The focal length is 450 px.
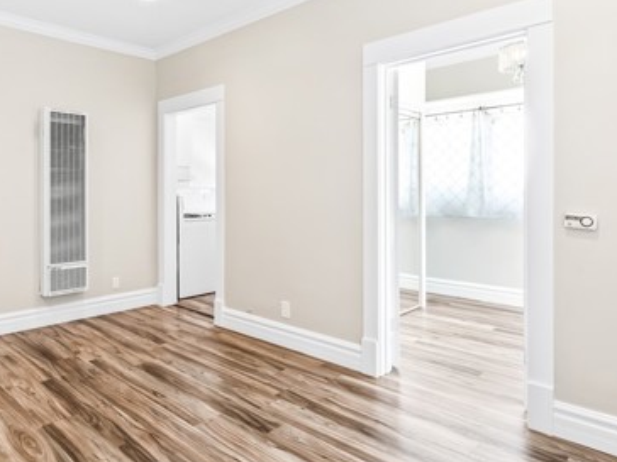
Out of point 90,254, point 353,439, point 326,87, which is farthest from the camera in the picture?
point 90,254

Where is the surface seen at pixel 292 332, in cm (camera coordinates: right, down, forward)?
(-15, 76, 346)

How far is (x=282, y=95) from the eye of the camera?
345cm

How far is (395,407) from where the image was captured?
8.67 feet

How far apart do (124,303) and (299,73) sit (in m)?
2.78

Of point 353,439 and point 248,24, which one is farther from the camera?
point 248,24

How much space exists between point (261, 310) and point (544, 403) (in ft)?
6.37

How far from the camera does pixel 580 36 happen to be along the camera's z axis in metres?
2.33

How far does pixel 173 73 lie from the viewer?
4304 mm

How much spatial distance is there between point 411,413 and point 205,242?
10.3 feet

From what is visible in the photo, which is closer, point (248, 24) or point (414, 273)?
point (248, 24)

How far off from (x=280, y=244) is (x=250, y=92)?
1.27 metres

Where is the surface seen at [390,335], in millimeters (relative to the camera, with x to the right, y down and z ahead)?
(506, 692, 3167)

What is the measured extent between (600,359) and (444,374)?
3.20 ft

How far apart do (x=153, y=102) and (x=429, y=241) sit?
3585mm

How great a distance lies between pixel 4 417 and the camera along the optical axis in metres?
2.17

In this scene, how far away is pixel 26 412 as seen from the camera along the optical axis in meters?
2.25

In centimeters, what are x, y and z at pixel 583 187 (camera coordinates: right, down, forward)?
(124, -21, 237)

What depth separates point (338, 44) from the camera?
3.13 meters

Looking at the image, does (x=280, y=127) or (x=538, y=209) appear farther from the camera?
(x=280, y=127)

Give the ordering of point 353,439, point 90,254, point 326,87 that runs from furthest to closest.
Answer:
point 90,254 > point 326,87 > point 353,439

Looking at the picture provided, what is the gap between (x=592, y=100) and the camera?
2.33 m

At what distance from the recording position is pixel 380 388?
2.88 m
